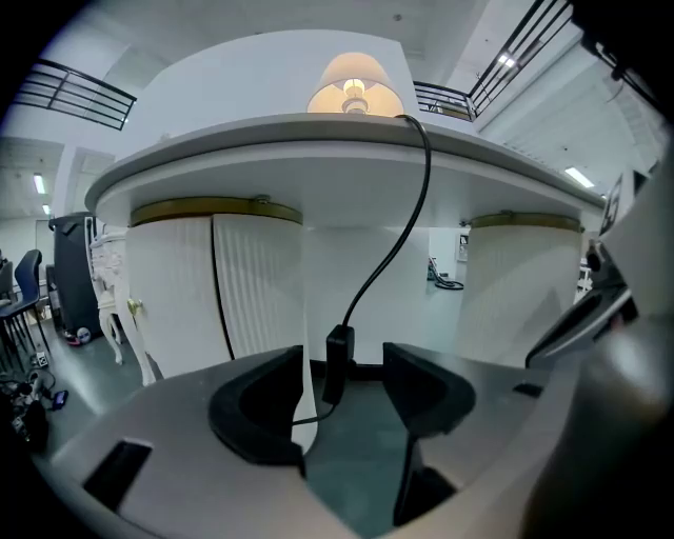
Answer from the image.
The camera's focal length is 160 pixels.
<question>At what distance from the camera does the spot at column 348, row 264 appear? No need to be exact.</question>
<answer>0.66 m</answer>
<question>What is the depth value of the table at column 263, row 131? No need to be exact.</question>
<answer>0.09 m</answer>
<question>Find the distance between the switch at column 337, row 364 and the camera. No need to be exact.</question>
<answer>0.10 m</answer>
<question>Measure the table at column 263, row 131 to the switch at column 337, row 364, straight line. No need to be exact.</question>
<answer>0.18 m</answer>
